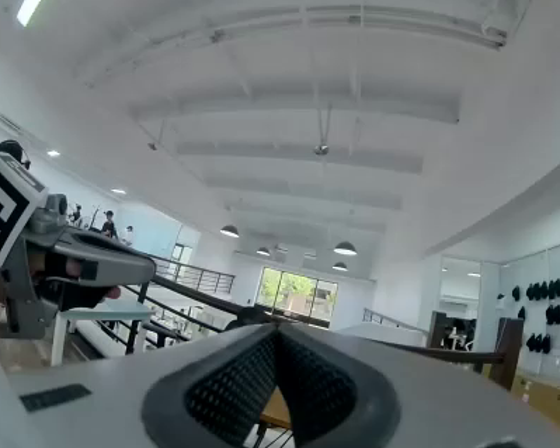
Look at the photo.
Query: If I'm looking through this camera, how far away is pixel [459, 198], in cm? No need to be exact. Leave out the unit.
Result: 196
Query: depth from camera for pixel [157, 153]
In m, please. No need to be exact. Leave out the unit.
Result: 4.92
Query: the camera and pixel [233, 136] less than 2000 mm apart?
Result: Nope.
